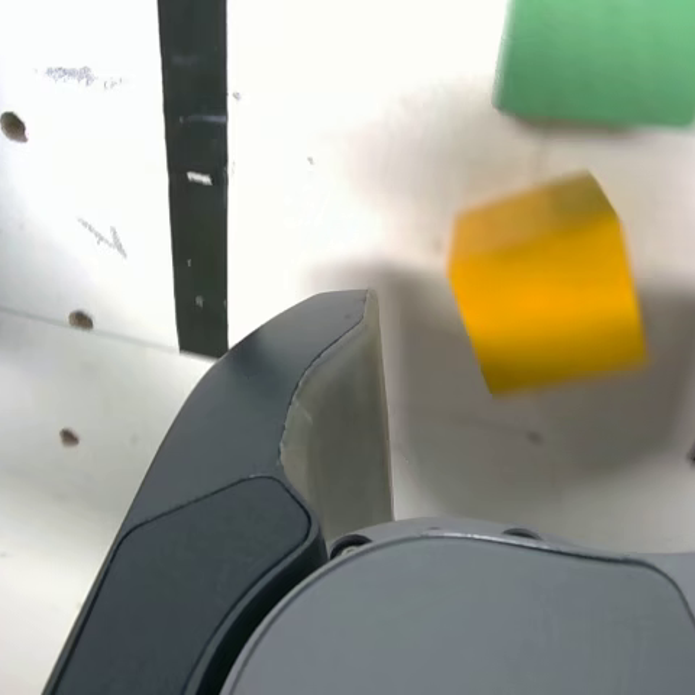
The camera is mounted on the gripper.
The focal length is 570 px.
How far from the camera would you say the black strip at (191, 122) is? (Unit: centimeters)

16.8

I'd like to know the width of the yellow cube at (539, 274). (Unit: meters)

0.039

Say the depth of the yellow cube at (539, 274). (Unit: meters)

0.131

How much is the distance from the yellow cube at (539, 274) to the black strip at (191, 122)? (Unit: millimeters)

112

